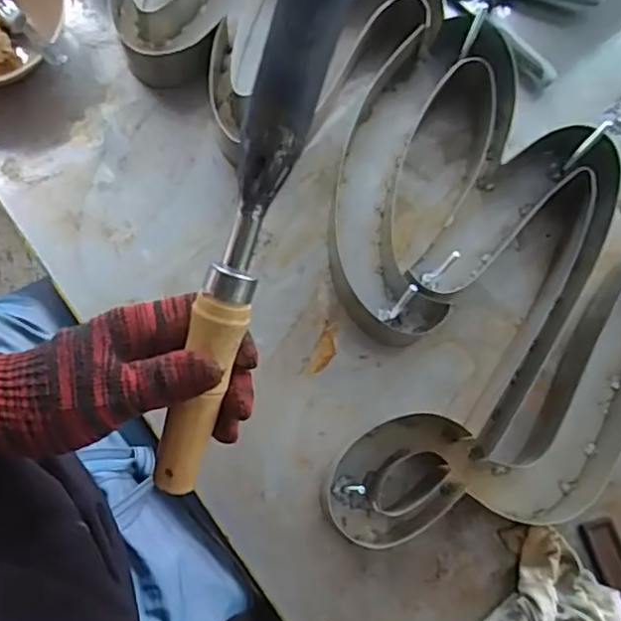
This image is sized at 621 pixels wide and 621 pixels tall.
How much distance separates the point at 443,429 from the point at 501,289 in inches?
5.76

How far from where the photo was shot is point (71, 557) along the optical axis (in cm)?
39.8

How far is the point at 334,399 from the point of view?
0.575m

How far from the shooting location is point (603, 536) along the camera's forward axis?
0.564 m

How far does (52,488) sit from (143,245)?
10.71 inches

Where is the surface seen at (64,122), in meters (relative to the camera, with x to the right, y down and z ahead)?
(-0.252, -0.191, 0.634)

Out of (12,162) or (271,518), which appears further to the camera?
(12,162)

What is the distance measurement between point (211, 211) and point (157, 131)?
0.352ft

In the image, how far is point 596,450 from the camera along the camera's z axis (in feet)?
1.893

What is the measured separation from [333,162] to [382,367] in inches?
8.28

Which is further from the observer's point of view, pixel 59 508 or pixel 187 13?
pixel 187 13

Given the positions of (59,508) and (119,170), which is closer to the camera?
(59,508)

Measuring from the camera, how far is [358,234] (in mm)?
614

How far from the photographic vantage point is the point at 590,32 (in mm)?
715

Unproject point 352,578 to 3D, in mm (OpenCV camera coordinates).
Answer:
(35, 229, 536)

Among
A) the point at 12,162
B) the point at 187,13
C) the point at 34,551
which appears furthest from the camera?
the point at 187,13

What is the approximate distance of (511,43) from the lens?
2.152ft

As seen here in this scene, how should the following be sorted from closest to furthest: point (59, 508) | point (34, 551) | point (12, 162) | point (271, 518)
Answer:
1. point (34, 551)
2. point (59, 508)
3. point (271, 518)
4. point (12, 162)

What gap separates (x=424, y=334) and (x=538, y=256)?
0.140 metres

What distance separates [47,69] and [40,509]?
45.2 cm

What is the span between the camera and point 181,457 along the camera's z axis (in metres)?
0.353

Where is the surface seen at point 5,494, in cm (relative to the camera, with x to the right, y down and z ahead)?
(-18.2, 11.0, 36.1)

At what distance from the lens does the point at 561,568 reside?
0.532 meters
